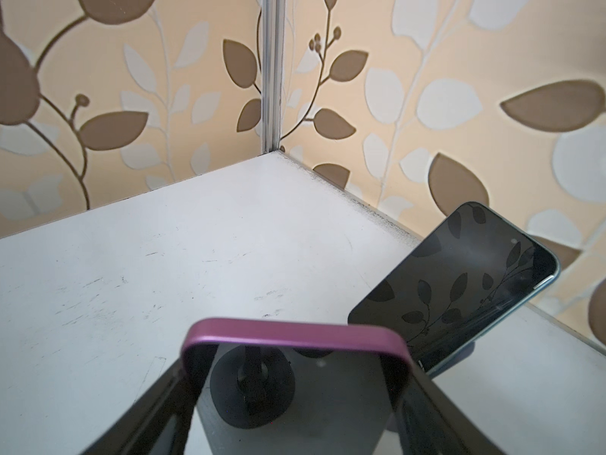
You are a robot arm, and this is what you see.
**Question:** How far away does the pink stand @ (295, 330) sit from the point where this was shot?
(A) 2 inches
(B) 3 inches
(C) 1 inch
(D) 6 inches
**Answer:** (B)

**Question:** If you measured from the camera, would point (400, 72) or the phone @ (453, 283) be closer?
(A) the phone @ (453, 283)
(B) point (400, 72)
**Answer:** (A)

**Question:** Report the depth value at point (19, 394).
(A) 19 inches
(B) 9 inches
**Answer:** (B)

